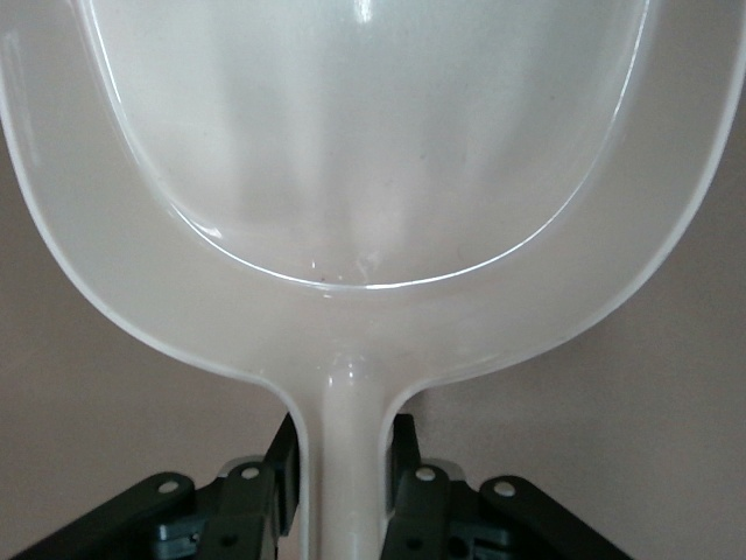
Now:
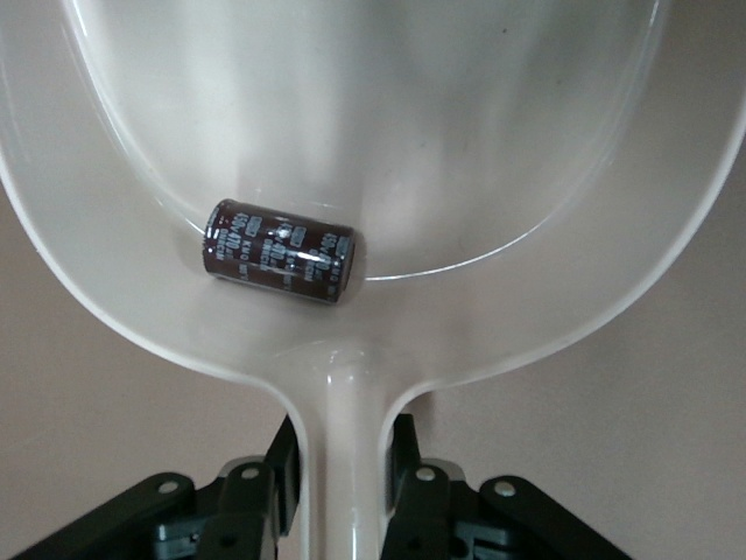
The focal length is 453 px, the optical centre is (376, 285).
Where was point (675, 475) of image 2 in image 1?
[703, 339]
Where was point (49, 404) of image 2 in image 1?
[43, 313]
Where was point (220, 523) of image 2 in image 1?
on the gripper
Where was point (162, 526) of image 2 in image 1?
on the gripper
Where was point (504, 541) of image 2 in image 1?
on the gripper
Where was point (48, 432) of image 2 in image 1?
[43, 346]
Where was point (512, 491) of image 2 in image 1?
on the gripper
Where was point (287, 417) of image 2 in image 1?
on the gripper
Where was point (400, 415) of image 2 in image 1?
on the gripper
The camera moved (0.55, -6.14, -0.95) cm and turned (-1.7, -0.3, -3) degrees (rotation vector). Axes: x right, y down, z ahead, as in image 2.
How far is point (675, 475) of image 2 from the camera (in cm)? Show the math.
In image 1: (703, 339)
Lens distortion: small
Without the rotation = (703, 339) rotated by (1.7, 0.3, 3) degrees = (702, 343)
Parallax in y = 343 - 475 = -132 px
Pixels from centre = 343 - 285 = 58 px
Depth = (focal length * move down - pixels from centre * move ahead) / parallax = (453 * (-6.14) - 58 * (-0.95)) / (-132) = (-2781.42 - (-55.1)) / (-132) = -2726.32 / (-132) = 20.7 cm
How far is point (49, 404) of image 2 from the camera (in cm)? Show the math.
In image 1: (43, 313)
Lens distortion: small
Without the rotation = (43, 313) rotated by (1.7, 0.3, 3) degrees = (46, 282)
Parallax in y = 282 - 404 = -122 px
Pixels from centre = 282 - 285 = -3 px
Depth = (focal length * move down - pixels from centre * move ahead) / parallax = (453 * (-6.14) - (-3) * (-0.95)) / (-122) = (-2781.42 - 2.85) / (-122) = -2784.27 / (-122) = 22.8 cm
